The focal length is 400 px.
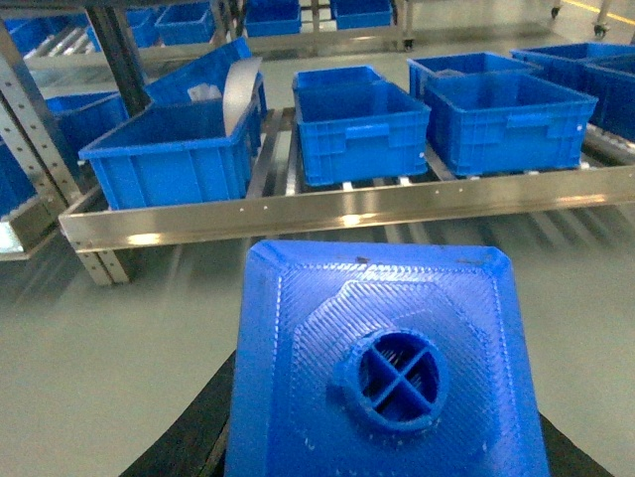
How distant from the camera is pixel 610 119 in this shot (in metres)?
1.20

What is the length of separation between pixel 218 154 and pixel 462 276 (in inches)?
34.87

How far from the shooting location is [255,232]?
989 mm

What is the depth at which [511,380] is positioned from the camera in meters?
0.07

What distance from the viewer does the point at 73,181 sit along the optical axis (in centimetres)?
105.5

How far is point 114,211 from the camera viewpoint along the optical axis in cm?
95.1

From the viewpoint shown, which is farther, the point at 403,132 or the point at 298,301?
the point at 403,132

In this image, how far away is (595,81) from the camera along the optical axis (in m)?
1.23

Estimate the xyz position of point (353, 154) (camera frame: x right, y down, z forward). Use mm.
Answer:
(68, -233, 987)

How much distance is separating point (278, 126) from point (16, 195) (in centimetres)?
86.6

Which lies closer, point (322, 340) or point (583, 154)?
point (322, 340)

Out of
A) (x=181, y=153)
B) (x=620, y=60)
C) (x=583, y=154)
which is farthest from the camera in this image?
(x=620, y=60)

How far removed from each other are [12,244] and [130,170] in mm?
404

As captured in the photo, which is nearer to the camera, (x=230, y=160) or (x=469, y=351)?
(x=469, y=351)

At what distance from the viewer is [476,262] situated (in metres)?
0.07

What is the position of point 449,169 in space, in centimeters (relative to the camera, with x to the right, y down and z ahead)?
(31.9, -20.5, 102.7)

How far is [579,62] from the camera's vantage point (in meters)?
1.28

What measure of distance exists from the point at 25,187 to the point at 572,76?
1.74 metres

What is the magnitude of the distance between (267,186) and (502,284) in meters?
1.10

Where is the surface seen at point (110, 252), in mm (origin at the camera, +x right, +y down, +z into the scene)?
(-666, 12, 1232)

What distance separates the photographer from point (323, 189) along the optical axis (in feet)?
3.55

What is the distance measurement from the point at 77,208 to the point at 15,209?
24.6cm

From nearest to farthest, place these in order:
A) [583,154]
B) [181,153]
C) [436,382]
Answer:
1. [436,382]
2. [181,153]
3. [583,154]
